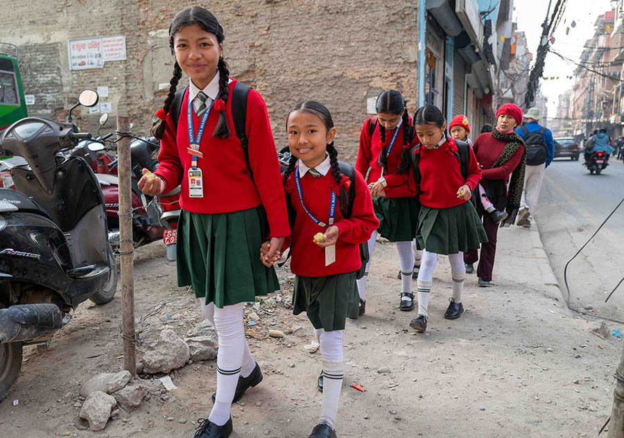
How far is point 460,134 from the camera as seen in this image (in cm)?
460

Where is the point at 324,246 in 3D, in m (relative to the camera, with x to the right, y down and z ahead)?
(0.06, 0.12, 2.09)

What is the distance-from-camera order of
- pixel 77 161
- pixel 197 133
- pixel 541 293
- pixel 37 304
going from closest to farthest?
pixel 197 133 → pixel 37 304 → pixel 77 161 → pixel 541 293

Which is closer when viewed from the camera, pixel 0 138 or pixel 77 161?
pixel 0 138

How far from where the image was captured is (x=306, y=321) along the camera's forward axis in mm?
3855

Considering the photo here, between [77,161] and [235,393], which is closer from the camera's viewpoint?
[235,393]

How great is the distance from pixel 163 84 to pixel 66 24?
2827 mm

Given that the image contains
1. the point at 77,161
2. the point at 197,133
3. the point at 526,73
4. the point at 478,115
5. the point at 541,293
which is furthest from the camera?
the point at 526,73

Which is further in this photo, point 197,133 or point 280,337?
point 280,337

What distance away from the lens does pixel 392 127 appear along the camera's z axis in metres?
3.61

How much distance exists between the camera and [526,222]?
824 centimetres

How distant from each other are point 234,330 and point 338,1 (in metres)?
7.49

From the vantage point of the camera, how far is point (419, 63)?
789 cm

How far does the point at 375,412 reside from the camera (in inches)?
101

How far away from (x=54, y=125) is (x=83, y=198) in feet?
2.04

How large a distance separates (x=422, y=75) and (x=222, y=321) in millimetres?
6941

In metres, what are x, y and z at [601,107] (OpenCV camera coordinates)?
(38.61, -14.84, 62.22)

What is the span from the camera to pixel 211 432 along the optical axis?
7.02 ft

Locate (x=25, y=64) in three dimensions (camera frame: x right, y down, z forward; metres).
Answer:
(-6.81, -3.68, 11.08)

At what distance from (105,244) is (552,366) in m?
3.29

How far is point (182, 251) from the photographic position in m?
2.29

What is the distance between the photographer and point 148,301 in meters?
4.18

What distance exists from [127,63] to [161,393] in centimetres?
943
